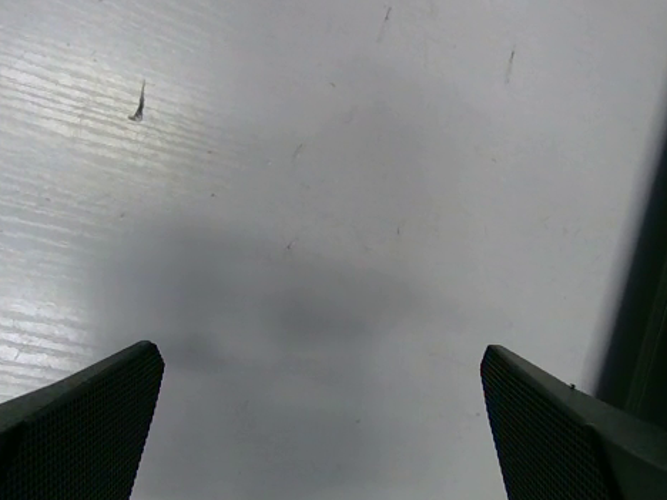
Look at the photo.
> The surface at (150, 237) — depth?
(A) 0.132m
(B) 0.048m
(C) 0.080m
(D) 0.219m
(D) 0.219m
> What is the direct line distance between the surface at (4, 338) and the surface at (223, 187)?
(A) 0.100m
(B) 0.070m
(A) 0.100m
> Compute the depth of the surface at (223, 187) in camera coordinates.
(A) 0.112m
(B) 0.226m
(B) 0.226m
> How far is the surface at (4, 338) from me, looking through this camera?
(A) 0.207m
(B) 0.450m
(A) 0.207m
